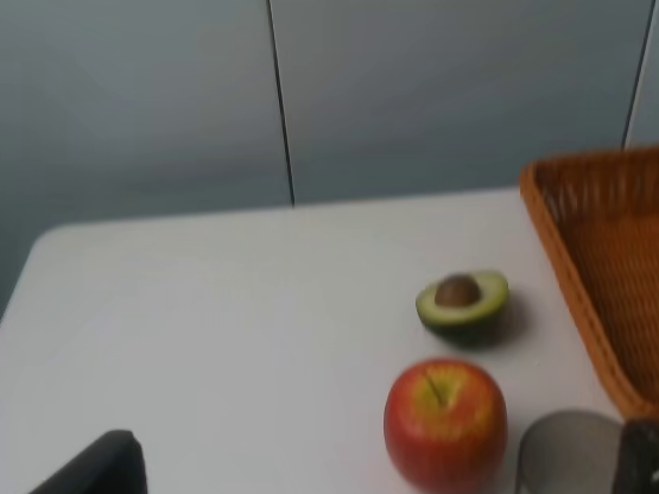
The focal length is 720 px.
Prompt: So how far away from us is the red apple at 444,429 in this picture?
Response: 43cm.

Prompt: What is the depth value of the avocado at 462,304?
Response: 54cm.

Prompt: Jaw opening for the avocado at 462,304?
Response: 7cm.

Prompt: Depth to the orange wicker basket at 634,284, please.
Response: 58cm.

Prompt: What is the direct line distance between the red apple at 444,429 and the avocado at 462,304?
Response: 13cm.

